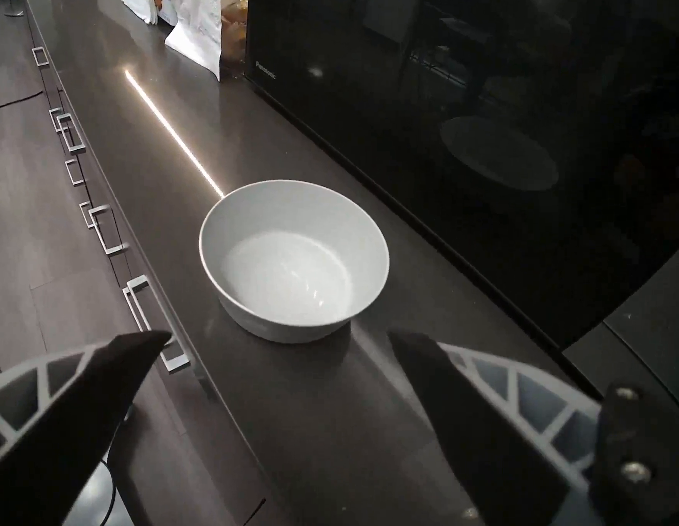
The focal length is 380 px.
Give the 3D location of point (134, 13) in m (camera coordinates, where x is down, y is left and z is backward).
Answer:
(-0.434, 0.344, -0.543)

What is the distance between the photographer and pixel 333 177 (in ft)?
1.169

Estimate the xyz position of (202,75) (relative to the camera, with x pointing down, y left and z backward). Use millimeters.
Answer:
(-237, 168, -434)

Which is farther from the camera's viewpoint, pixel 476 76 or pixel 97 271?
pixel 97 271

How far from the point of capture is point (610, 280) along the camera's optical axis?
220mm

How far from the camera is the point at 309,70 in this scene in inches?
13.30

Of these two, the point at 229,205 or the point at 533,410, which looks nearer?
the point at 533,410

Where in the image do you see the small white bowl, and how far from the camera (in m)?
[294,260], 0.279 m

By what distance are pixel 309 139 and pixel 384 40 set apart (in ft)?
0.463

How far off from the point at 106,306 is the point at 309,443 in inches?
45.80

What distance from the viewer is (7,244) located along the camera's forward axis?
45.28 inches

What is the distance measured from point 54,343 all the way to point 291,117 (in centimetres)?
108.0

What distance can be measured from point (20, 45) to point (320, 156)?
128.84 inches

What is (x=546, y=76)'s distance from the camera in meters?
0.202

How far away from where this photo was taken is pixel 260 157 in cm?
35.2

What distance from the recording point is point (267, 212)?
274 millimetres

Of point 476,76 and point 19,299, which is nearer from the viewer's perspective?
point 476,76

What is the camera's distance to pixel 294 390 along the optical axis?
0.219 m
